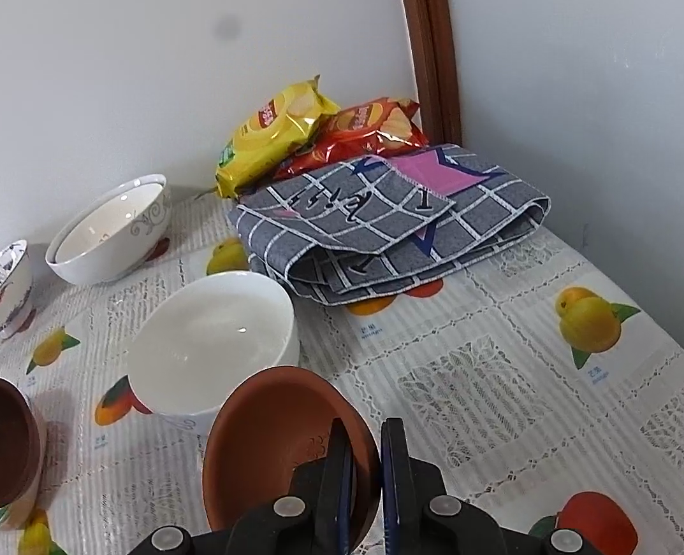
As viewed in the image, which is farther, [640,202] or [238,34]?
[238,34]

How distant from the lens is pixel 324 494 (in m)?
0.08

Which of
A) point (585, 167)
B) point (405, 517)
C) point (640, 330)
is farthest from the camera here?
point (585, 167)

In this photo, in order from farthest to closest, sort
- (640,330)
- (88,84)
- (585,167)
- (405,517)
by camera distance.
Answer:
1. (88,84)
2. (585,167)
3. (640,330)
4. (405,517)

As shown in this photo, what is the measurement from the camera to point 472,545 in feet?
0.19

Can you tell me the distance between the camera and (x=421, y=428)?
22.4 cm

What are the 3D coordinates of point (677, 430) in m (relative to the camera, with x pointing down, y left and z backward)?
(0.092, -0.219, -0.172)

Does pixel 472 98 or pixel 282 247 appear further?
pixel 472 98

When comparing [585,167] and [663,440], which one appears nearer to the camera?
[663,440]

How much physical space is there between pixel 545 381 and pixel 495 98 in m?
0.45

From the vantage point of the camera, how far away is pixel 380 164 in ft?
1.30

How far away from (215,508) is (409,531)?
8.1 centimetres

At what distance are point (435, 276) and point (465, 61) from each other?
0.42 m

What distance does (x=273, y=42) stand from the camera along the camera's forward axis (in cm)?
51.0

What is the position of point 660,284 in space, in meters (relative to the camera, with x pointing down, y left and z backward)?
(-0.006, -0.357, -0.337)

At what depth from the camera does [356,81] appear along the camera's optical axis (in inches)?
23.06

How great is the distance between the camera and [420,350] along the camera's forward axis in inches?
10.65

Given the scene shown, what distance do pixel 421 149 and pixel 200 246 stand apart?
0.28 m

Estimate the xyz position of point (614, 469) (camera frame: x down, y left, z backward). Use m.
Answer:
(0.109, -0.161, -0.170)

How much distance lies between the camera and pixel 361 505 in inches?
3.60

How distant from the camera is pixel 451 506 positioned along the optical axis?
0.07 meters

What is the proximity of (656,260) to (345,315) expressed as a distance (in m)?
0.35

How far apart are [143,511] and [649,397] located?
35.8 centimetres
